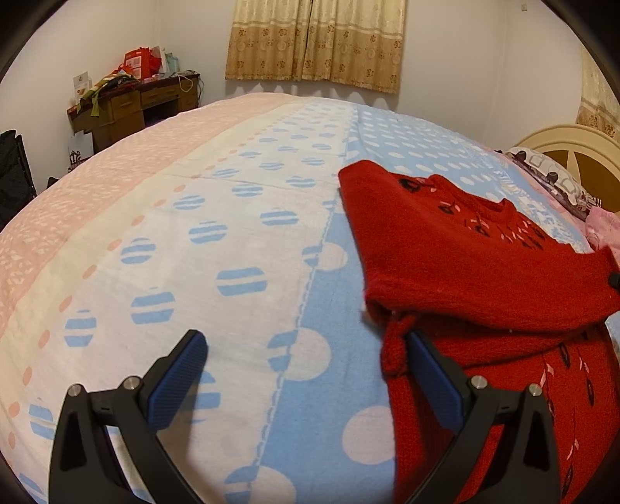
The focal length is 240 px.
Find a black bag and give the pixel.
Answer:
(16, 175)

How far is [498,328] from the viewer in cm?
10.4

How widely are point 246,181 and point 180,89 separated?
2104 millimetres

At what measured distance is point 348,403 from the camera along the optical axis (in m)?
0.094

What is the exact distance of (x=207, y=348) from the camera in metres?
0.107

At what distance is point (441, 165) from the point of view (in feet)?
1.193

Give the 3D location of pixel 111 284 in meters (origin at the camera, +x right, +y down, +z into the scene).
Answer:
(-0.131, 0.013, 0.122)

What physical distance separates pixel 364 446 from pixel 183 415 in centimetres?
8.1

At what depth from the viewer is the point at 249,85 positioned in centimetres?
167.4

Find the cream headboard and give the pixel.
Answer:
(574, 147)

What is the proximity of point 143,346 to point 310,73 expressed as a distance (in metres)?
2.155

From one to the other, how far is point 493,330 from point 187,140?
0.460m

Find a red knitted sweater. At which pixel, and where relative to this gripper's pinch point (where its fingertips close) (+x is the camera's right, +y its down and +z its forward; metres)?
(465, 264), offset (0.101, -0.035, -0.010)

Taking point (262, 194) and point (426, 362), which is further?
point (262, 194)

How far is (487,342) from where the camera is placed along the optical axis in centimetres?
10.0

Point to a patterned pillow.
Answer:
(550, 175)

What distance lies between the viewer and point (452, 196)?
0.254 meters

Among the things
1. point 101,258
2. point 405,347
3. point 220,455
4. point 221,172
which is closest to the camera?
point 220,455

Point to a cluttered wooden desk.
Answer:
[136, 105]

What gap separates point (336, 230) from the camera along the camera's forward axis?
189 mm

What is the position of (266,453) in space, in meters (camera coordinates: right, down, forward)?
(-0.015, 0.079, 0.075)

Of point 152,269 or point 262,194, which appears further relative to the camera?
point 262,194
